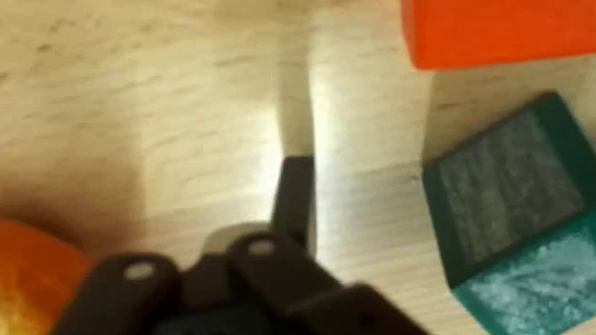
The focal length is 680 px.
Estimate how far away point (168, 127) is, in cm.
15.2
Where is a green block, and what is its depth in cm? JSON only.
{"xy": [552, 259], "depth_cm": 12.5}
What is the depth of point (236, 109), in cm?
15.1
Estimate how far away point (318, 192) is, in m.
0.166
